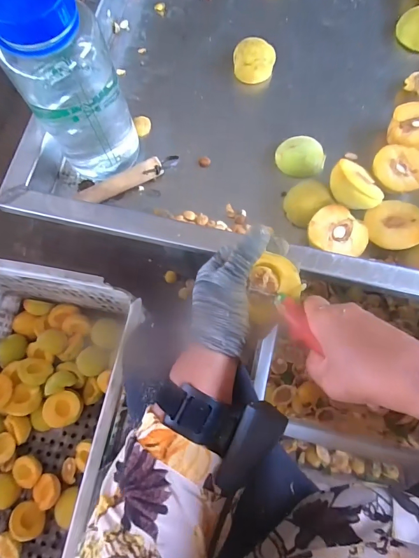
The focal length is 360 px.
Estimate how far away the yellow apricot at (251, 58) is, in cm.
48.3
